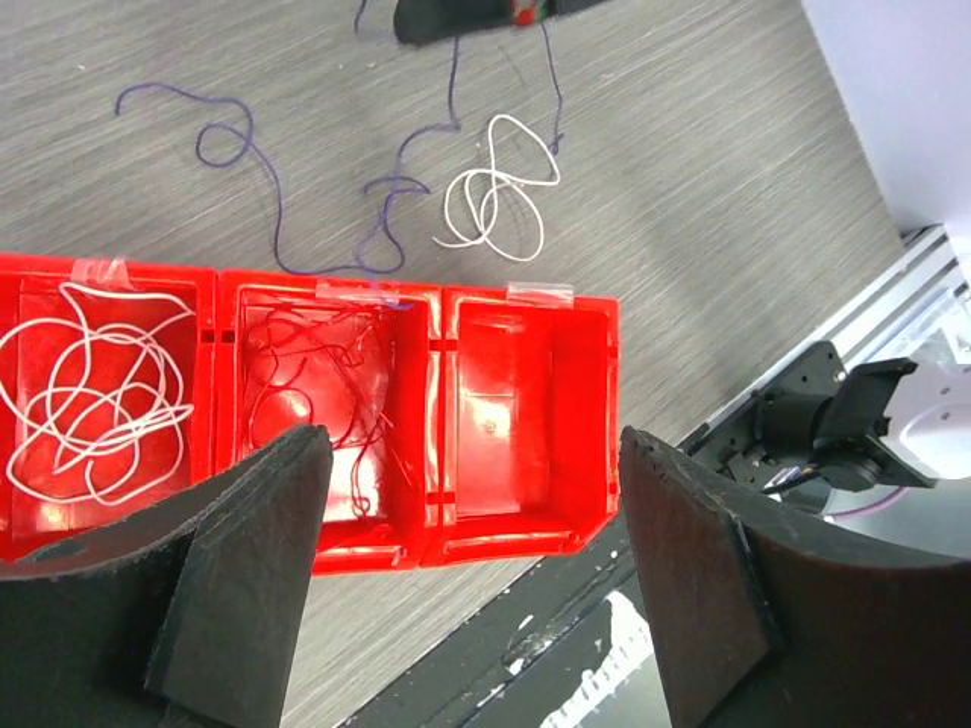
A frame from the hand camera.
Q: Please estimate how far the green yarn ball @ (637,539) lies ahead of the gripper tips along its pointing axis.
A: I'd need a view that shows the green yarn ball, and this one doesn't.
